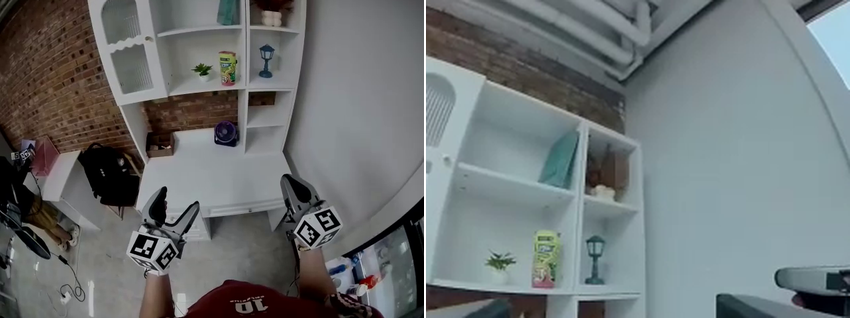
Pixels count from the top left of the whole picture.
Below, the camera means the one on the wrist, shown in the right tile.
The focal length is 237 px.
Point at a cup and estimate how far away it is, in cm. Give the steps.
Location: (546, 260)
Endpoints: (544, 289), (548, 231)
Apparent size = √((548 - 544)² + (289 - 231)²) = 58 px
Actual size ≈ 17.7 cm
Distance = focal length · actual size / apparent size = 237 · 17.7 / 58 = 72.3 cm
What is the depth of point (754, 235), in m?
0.763
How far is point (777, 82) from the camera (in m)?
0.813
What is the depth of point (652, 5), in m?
1.409
